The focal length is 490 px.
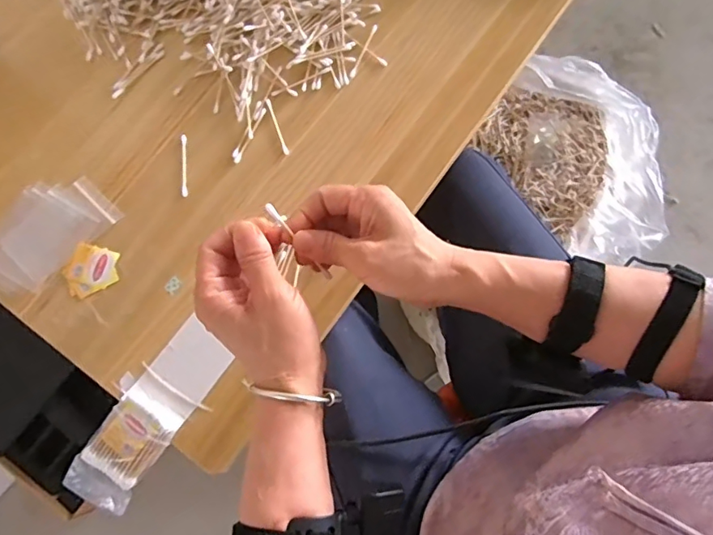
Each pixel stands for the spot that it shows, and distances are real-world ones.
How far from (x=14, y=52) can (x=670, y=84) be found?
48.72 inches

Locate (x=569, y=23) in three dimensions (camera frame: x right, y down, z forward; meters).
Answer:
(0.526, -0.599, 1.130)

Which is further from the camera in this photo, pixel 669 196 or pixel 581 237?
pixel 669 196

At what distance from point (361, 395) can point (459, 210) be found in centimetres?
24.1

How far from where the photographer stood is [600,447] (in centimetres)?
30.4

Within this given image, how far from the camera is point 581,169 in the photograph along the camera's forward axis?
949 millimetres

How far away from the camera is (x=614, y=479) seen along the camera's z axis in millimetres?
253

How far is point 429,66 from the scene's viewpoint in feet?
1.871

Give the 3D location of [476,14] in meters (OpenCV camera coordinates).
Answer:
(0.150, -0.315, 0.585)

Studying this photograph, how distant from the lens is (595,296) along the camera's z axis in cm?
31.0

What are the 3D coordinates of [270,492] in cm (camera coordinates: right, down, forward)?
(-4.9, 13.1, 29.9)

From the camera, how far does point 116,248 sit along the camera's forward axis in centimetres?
57.4

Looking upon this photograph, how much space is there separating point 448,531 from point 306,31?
0.546 meters

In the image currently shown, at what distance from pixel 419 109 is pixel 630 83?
0.818 metres

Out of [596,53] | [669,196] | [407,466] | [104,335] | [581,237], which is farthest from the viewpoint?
[596,53]

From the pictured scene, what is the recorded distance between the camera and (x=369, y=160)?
1.810ft

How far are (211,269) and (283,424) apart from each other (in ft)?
0.356

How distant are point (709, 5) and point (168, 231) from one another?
1267 millimetres

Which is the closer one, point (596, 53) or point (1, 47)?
point (1, 47)

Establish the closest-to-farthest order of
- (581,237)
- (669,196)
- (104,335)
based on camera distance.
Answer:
(104,335) < (581,237) < (669,196)

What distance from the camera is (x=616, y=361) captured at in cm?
32.5

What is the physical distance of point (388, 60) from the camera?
1.898ft
